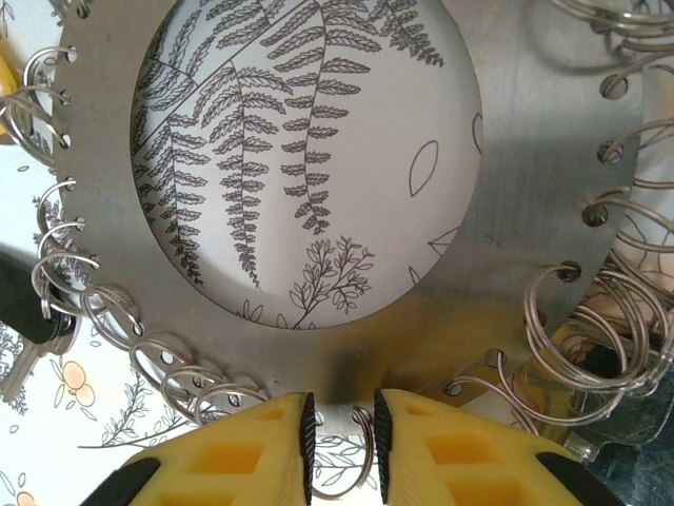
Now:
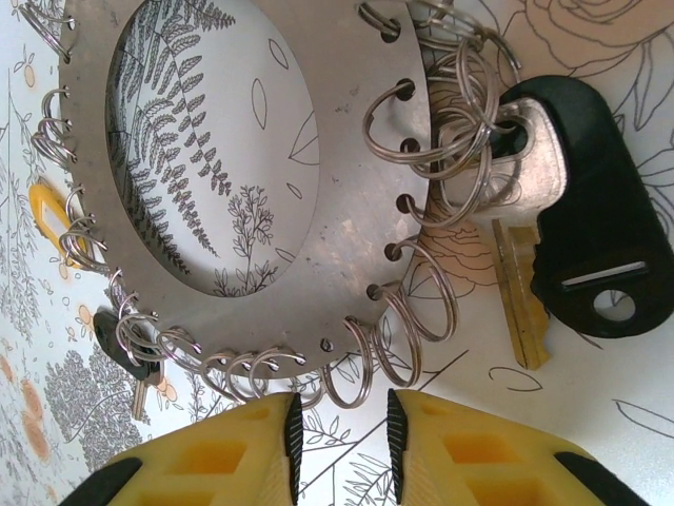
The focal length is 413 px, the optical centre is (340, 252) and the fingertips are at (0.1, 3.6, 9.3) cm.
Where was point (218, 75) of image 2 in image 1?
[382, 104]
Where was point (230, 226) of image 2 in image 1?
[299, 266]
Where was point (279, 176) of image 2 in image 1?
[403, 254]
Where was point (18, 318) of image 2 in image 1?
out of view
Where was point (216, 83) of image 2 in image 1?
[373, 111]
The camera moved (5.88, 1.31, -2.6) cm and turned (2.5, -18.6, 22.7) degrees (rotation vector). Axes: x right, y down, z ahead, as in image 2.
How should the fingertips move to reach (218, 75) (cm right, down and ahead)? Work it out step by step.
Match in image 1: (382, 104)
Lens distortion: small
Without the rotation = (382, 104) rotated by (-2.5, 18.6, -22.7) degrees = (459, 83)
Parallax in x = 459 - 218 = 241 px
Pixels from centre = 459 - 340 = 119 px
Depth = (focal length * move right - pixels from centre * move ahead) / parallax = (413 * 5.88 - 119 * (-2.6)) / 241 = (2428.44 - (-309.4)) / 241 = 2737.84 / 241 = 11.4 cm
Right of the camera = (x - centre x) * depth / focal length = (218 - 340) * 11.4 / 413 = -3.4 cm
Down from the camera = (y - centre y) * depth / focal length = (75 - 252) * 11.4 / 413 = -4.9 cm
From the fingertips = (right, down, depth) - fingertips = (-3.4, -4.9, 11.4) - (0.1, 3.6, 9.3) = (-3.5, -8.5, 2.1) cm
Between the fingers? no
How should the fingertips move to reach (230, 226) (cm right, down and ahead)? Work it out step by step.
Match in image 1: (299, 266)
Lens distortion: small
Without the rotation = (299, 266) rotated by (-2.5, 18.6, -22.7) degrees = (444, 273)
Parallax in x = 444 - 230 = 214 px
Pixels from centre = 444 - 340 = 104 px
Depth = (focal length * move right - pixels from centre * move ahead) / parallax = (413 * 5.88 - 104 * (-2.6)) / 214 = (2428.44 - (-270.4)) / 214 = 2698.84 / 214 = 12.6 cm
Right of the camera = (x - centre x) * depth / focal length = (230 - 340) * 12.6 / 413 = -3.4 cm
Down from the camera = (y - centre y) * depth / focal length = (226 - 252) * 12.6 / 413 = -0.8 cm
From the fingertips = (right, down, depth) - fingertips = (-3.4, -0.8, 12.6) - (0.1, 3.6, 9.3) = (-3.5, -4.4, 3.3) cm
Between the fingers? no
